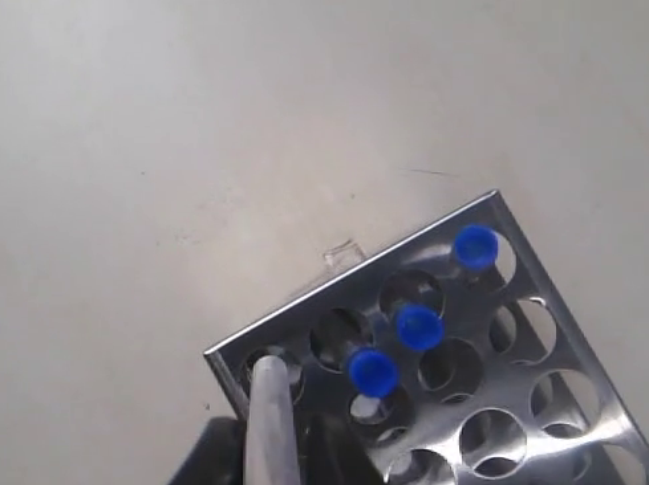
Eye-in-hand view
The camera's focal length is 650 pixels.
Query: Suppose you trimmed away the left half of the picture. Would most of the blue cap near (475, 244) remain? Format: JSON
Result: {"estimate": "yes"}
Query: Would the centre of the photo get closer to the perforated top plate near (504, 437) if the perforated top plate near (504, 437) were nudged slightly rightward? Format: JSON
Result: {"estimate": "no"}
